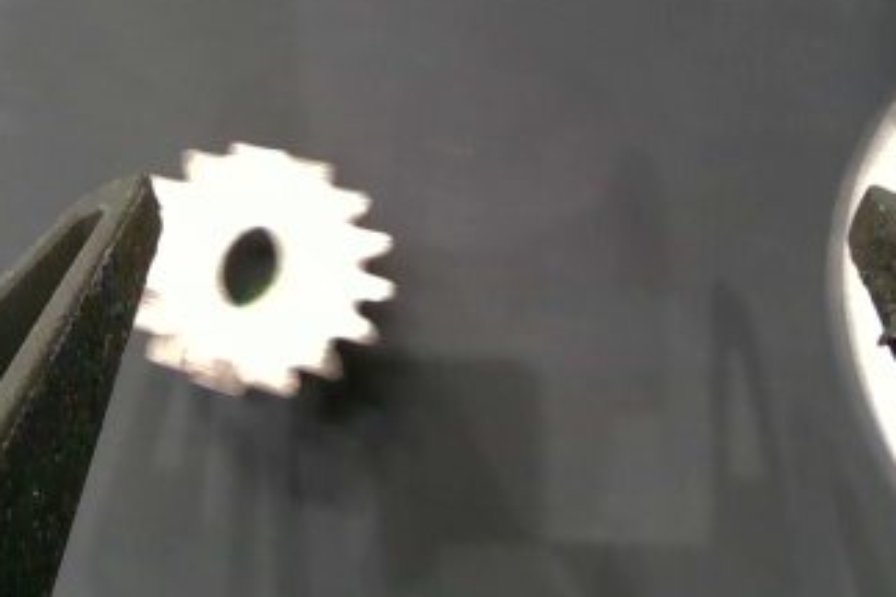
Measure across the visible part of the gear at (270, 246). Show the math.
True span ≈ 4.1 cm
Edge pixels: (254, 385), (282, 152)
Span in the image = √((282 - 254)² + (385 - 152)²) = 235 px
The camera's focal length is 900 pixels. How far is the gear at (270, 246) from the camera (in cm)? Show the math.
Distance = focal length × true span / span in the image = 900 × 4.1 / 235 = 15.7 cm
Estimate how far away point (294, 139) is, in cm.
18.3
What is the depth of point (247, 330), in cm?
15.3
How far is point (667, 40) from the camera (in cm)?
19.3
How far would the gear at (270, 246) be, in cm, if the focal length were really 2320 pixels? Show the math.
Distance = focal length × true span / span in the image = 2320 × 4.1 / 235 = 40.5 cm
